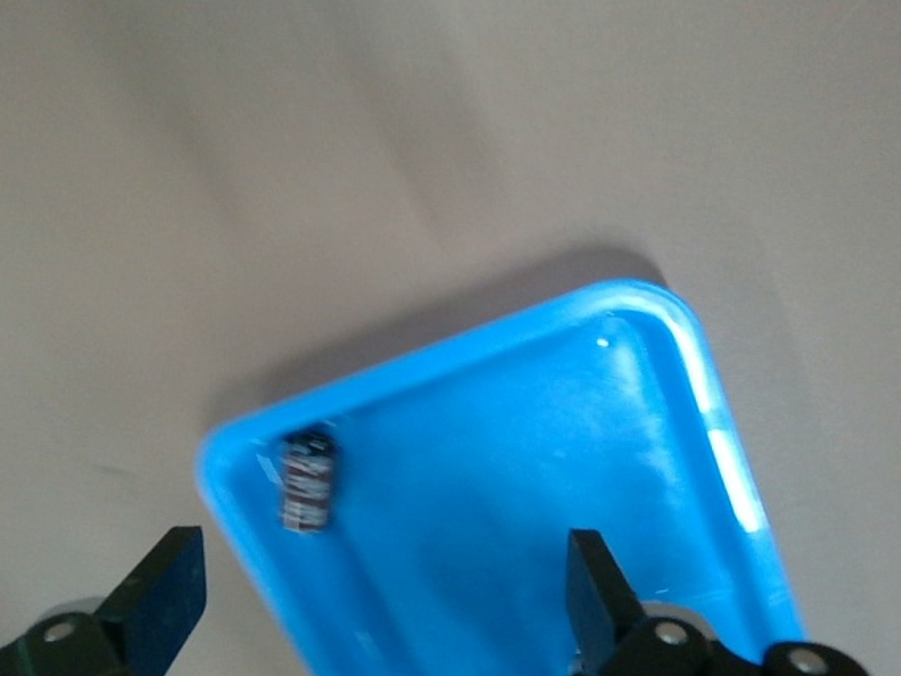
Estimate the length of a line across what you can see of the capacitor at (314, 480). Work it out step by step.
Actual span ≈ 2.5 cm
Edges: (284, 480), (333, 481)
Span in pixels = √((333 − 284)² + (481 − 480)²) = 49 px
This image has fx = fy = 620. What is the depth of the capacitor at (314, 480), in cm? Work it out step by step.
Distance from the camera = focal length × actual span ÷ span in pixels = 620 × 2.5 ÷ 49 = 31.6 cm
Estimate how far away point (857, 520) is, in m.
0.32
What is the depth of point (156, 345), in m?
0.34
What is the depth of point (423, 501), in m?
0.34
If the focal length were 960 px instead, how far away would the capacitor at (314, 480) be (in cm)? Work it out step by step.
Distance from the camera = focal length × actual span ÷ span in pixels = 960 × 2.5 ÷ 49 = 49.0 cm
